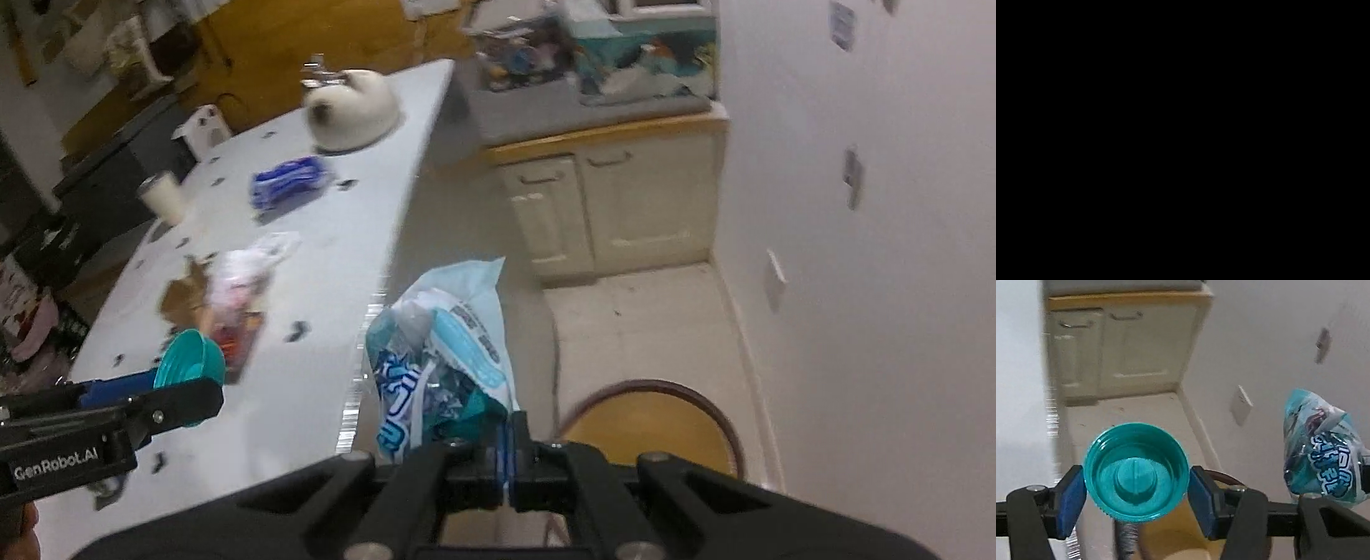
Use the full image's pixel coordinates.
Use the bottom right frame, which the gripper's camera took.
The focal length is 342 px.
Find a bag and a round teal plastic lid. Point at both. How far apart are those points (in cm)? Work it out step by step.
Bag: at (1321, 452), depth ≈ 17.2 cm
Round teal plastic lid: at (1136, 475), depth ≈ 14.8 cm
Difference across the image ≈ 10.6 cm
Depth difference = 17.2 - 14.8 = 2.4 cm
Straight-line distance = √(difference across the image² + depth difference²) = √(10.6² + 2.4²) = 10.9 cm
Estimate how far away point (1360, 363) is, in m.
0.56
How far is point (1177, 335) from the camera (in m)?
1.24
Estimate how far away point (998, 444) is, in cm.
34.3
